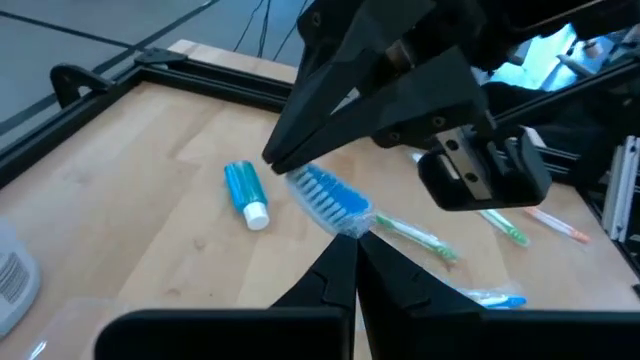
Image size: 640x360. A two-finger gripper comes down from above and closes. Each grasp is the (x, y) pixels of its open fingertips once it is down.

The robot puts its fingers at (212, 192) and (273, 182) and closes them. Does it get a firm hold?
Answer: Yes

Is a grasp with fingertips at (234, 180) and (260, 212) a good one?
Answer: No

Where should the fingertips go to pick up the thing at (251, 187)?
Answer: [[220, 200], [271, 192]]

